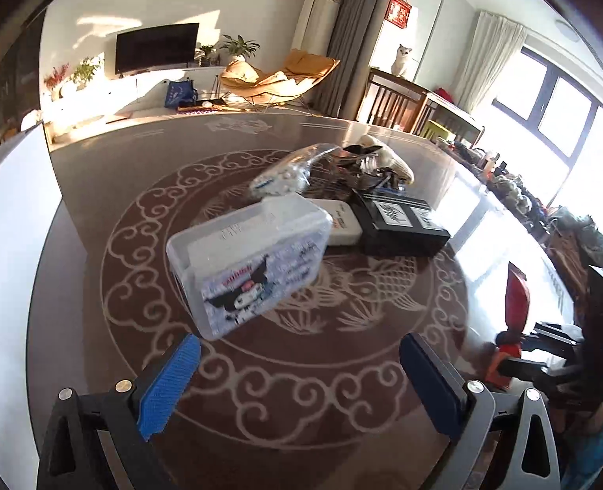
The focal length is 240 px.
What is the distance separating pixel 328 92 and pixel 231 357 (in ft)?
9.12

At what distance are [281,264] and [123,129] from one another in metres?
0.44

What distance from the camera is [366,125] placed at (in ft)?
1.91

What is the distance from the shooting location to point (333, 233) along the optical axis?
0.20 meters

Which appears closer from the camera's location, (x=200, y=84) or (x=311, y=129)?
(x=311, y=129)

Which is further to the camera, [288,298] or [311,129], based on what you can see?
[311,129]

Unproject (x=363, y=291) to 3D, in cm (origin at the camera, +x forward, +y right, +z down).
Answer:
(19.0, 5.1, 3.7)

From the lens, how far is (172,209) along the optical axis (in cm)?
20.7

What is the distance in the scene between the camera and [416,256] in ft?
0.79

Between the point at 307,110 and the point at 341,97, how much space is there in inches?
15.97

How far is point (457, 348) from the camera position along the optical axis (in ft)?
0.56

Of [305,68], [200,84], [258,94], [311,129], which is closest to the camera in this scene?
[311,129]

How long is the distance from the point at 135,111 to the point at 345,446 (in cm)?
288.0

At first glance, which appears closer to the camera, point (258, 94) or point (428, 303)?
point (428, 303)

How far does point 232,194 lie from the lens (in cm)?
24.0

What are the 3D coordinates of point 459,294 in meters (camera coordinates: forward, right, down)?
(0.217, 0.170, 0.049)

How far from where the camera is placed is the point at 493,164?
770 millimetres

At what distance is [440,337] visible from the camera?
0.17 m

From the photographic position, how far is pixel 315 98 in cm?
242.4

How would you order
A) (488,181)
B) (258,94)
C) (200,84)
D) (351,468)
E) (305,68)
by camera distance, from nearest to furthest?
(351,468) < (488,181) < (258,94) < (305,68) < (200,84)

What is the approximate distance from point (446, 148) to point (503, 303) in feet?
2.63

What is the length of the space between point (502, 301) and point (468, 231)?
0.438 ft

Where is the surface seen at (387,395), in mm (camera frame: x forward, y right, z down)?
(132, 58, 99)
